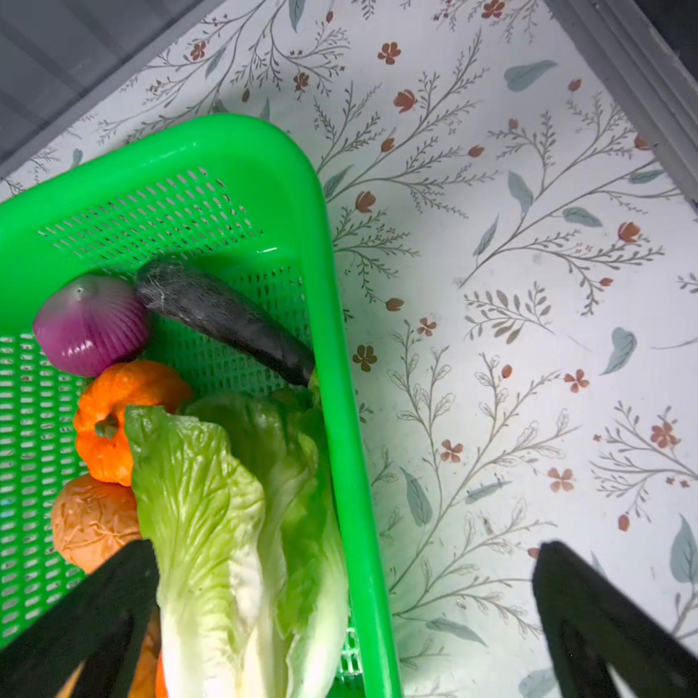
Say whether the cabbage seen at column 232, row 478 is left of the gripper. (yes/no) yes
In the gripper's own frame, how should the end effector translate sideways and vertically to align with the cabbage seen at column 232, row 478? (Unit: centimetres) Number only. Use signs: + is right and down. [-5.0, 4.6]
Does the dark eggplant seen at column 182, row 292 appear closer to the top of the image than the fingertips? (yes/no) yes
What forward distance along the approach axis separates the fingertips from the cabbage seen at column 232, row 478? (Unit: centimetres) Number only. 7.3
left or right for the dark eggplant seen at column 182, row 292 left
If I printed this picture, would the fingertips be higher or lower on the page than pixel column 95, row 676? higher
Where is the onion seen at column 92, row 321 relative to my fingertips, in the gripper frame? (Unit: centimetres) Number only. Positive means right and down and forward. [-16.6, 2.0, 18.0]
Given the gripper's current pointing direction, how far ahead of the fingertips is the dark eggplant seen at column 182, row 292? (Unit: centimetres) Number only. 19.0
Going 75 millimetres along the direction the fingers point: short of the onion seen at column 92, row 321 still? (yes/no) yes
